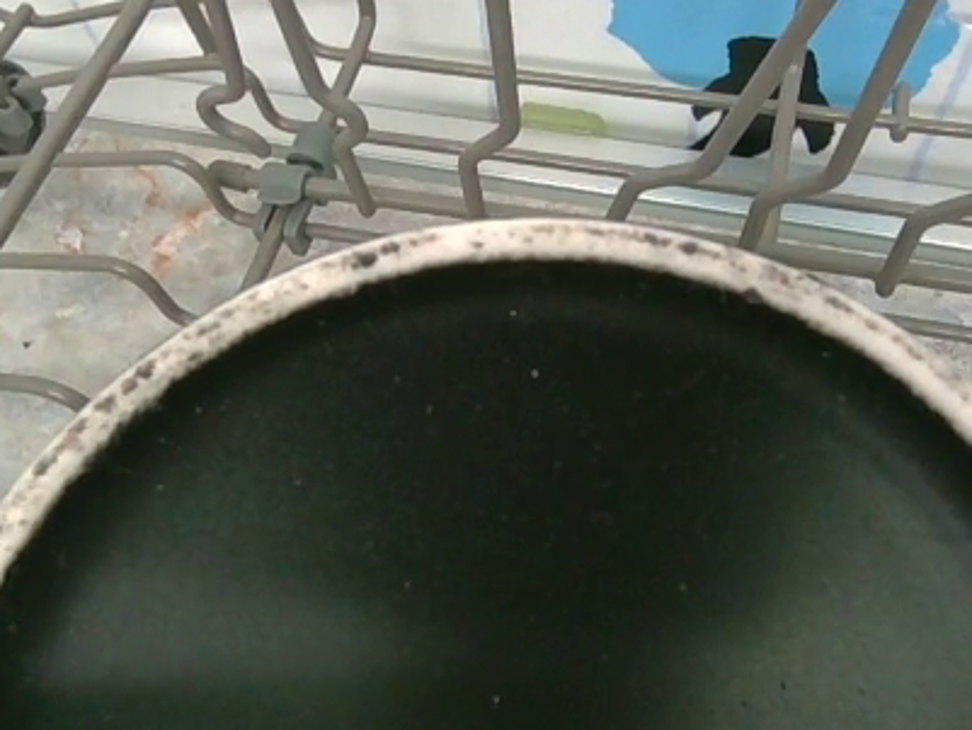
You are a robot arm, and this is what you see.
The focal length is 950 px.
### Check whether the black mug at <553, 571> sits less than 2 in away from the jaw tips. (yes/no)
yes

